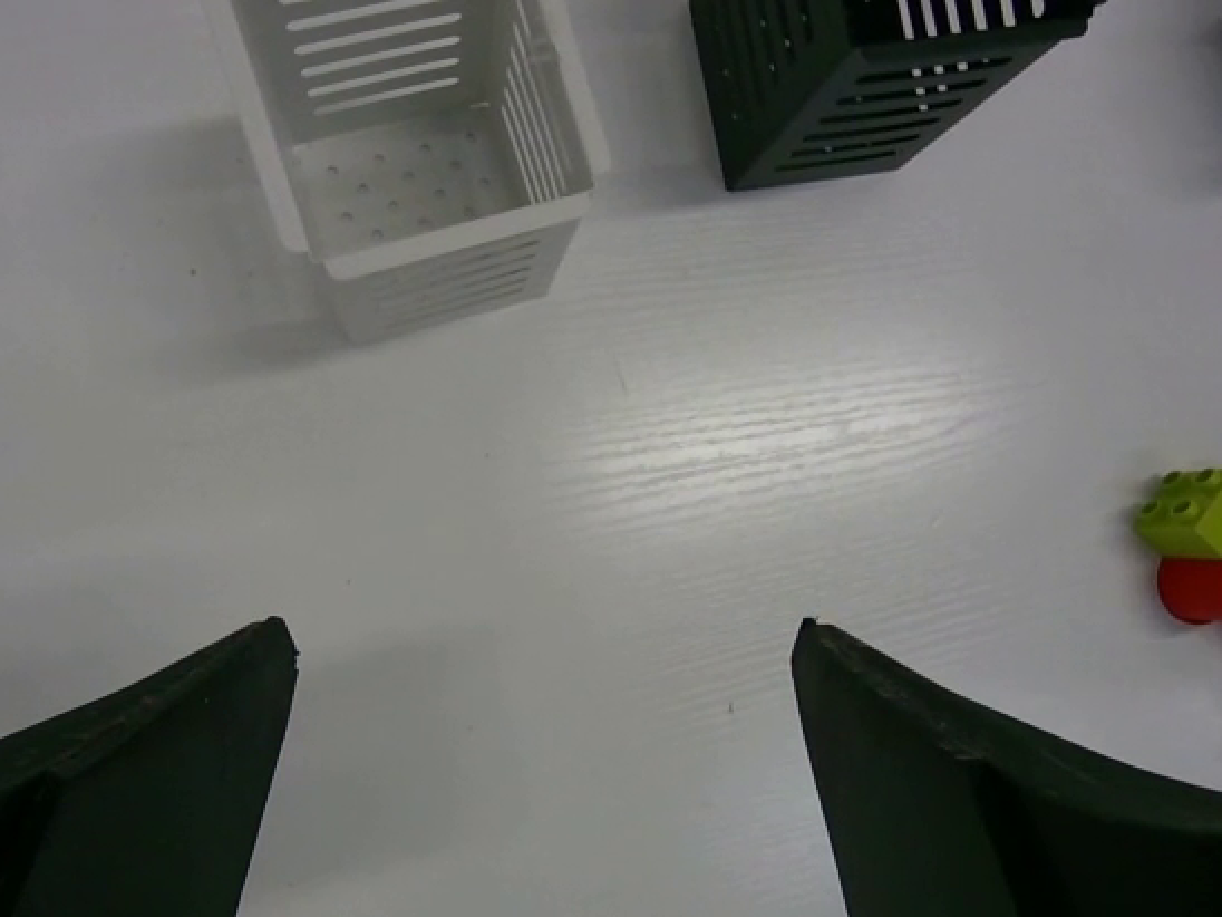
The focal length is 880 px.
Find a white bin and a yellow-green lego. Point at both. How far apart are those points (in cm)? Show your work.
White bin: at (424, 134), depth ≈ 31.5 cm
Yellow-green lego: at (1203, 514), depth ≈ 33.6 cm
Gap across the image ≈ 32.8 cm
Depth gap = 33.6 − 31.5 = 2.1 cm
Total distance = √(gap across the image² + depth gap²) = √(32.8² + 2.1²) = 32.9 cm
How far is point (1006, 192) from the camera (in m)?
0.354
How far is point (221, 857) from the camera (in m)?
0.121
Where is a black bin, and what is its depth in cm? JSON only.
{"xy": [826, 88], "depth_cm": 25.2}
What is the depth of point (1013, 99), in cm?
35.5
